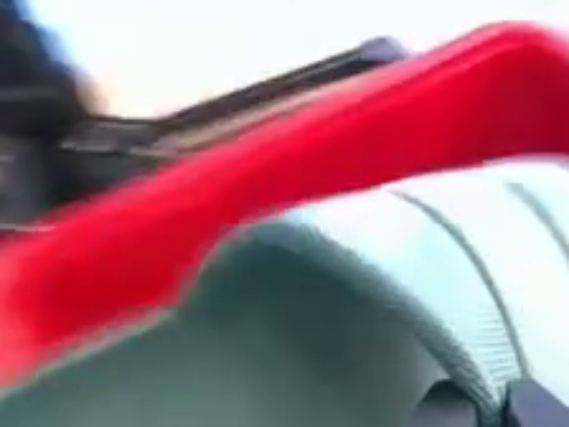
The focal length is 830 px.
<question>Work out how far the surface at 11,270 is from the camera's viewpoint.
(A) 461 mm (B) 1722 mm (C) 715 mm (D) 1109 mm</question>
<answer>A</answer>
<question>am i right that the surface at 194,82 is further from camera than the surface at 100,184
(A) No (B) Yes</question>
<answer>B</answer>
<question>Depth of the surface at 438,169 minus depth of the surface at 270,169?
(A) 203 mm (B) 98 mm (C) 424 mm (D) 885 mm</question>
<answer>B</answer>
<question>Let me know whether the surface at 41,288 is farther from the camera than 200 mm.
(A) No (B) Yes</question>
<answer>B</answer>
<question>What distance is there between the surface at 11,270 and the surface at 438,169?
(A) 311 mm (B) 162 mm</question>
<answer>A</answer>
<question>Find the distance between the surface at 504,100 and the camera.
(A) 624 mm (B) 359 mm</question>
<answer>A</answer>
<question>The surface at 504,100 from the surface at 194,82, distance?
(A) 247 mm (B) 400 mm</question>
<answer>B</answer>
